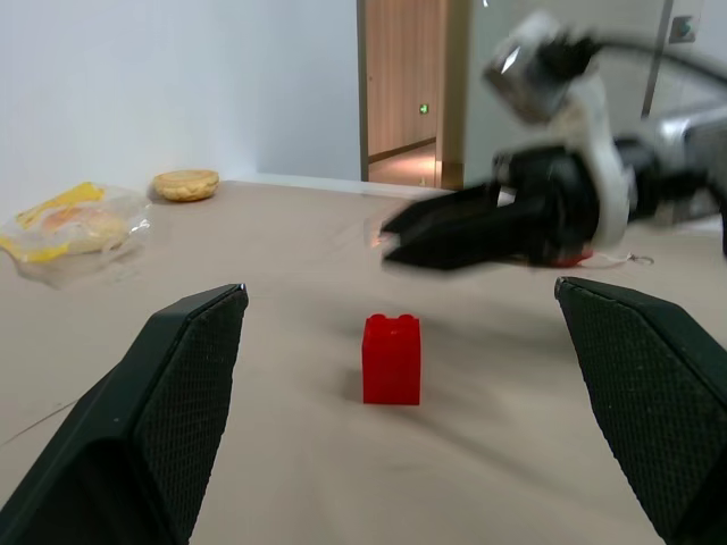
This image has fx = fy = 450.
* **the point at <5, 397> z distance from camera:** 25.1cm
